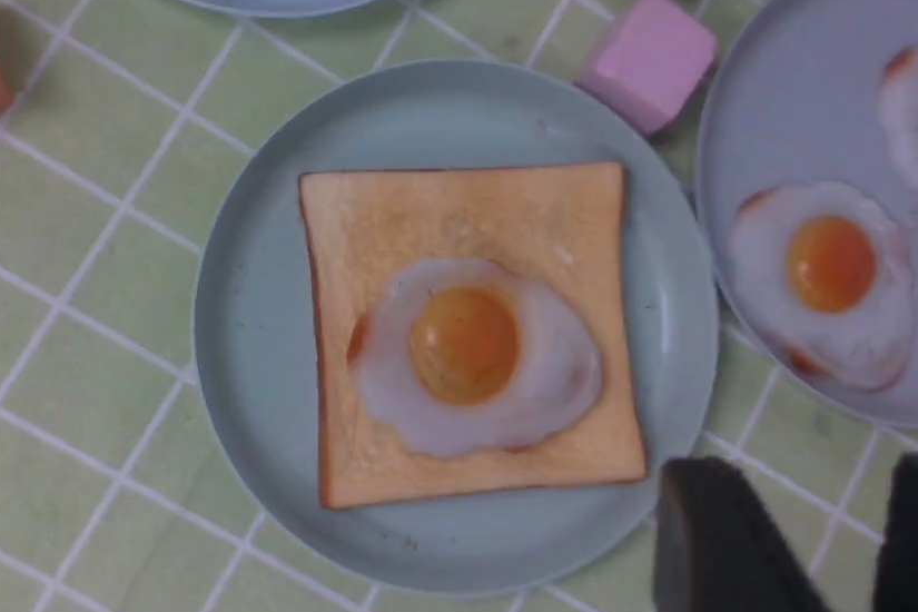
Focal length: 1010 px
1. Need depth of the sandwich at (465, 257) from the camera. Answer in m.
0.34m, roughly.
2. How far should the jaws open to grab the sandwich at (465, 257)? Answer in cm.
The sandwich at (465, 257): about 11cm.
